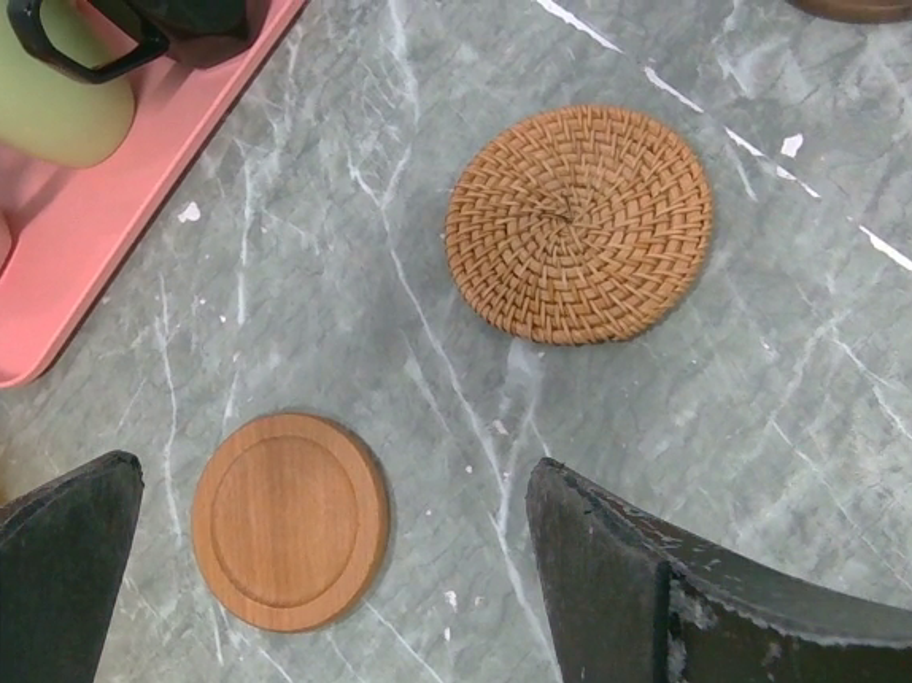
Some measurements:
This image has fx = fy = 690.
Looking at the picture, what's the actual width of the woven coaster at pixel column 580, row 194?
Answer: 9.8cm
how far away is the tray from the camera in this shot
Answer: 37.1cm
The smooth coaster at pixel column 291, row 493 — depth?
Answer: 28.5cm
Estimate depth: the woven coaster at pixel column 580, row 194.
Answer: 26.3cm
